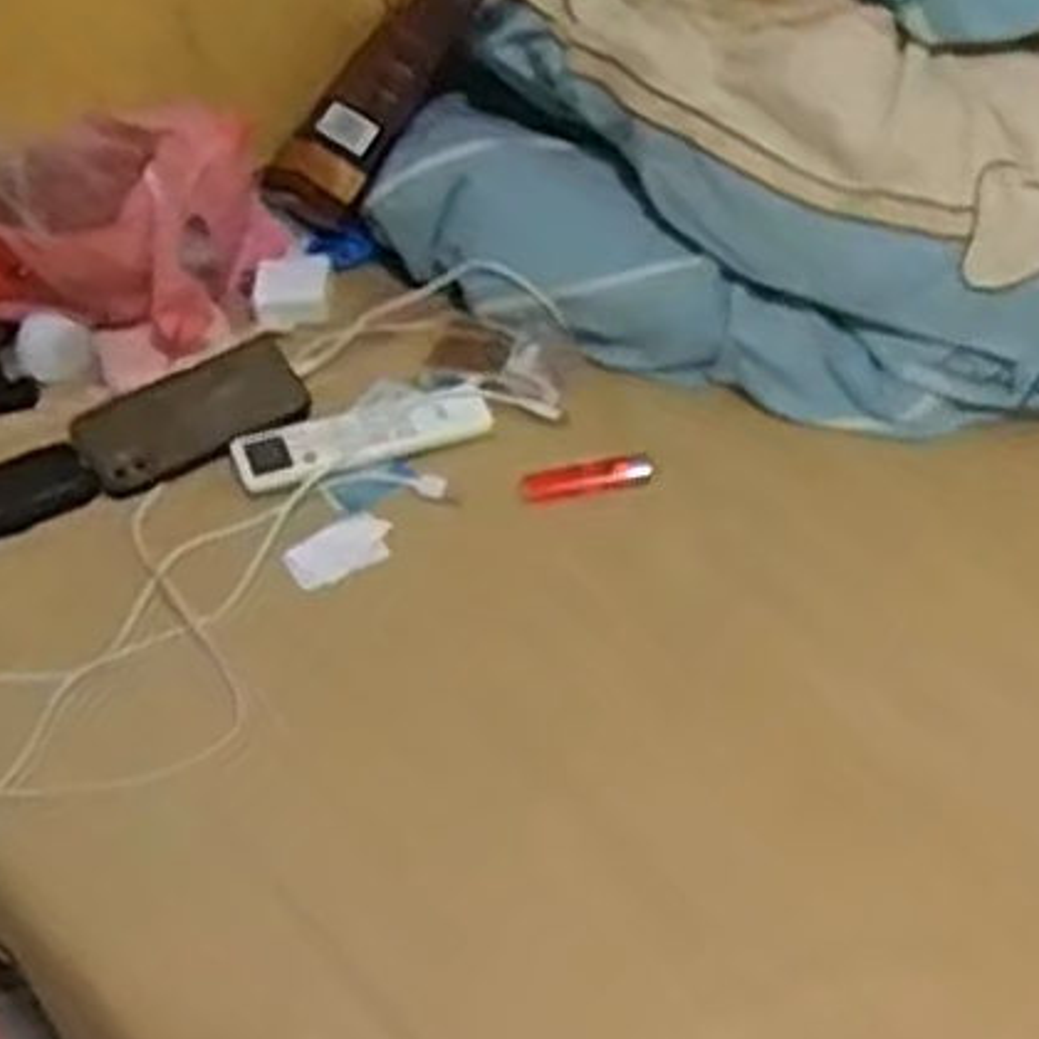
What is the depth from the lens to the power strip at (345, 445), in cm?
107.4
